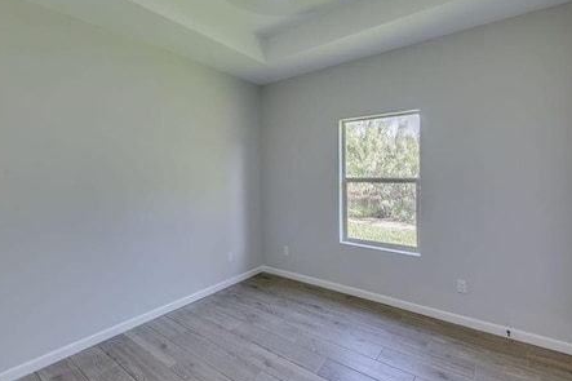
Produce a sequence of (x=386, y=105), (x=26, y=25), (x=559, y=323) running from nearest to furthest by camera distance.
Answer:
(x=26, y=25) < (x=559, y=323) < (x=386, y=105)

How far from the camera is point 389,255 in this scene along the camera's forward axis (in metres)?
3.24

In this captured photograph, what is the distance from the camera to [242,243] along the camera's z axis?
401cm

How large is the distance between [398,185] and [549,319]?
1.54 meters

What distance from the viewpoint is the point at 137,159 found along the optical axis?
9.23 feet

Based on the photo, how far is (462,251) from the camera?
9.21 feet

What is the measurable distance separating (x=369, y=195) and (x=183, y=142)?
2108 mm

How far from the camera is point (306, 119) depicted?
12.3ft

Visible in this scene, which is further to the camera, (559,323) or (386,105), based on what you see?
(386,105)

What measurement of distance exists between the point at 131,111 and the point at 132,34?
677 mm

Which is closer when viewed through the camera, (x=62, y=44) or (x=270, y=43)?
(x=62, y=44)

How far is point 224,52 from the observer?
3.00 m

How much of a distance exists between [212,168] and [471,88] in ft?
8.87

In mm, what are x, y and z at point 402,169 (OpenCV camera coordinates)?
(1183, -223, 3169)

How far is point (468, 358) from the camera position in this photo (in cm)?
237

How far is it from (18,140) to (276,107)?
8.89 feet

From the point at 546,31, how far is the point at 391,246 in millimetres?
2207

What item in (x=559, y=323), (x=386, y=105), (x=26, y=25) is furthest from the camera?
(x=386, y=105)

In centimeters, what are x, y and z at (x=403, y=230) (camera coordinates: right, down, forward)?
(119, 40, 320)

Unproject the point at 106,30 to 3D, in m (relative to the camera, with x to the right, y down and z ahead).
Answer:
(-1.53, -1.37, 2.50)

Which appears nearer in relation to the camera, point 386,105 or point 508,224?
point 508,224

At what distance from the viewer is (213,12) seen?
2.63 m

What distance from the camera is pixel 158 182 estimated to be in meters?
3.00
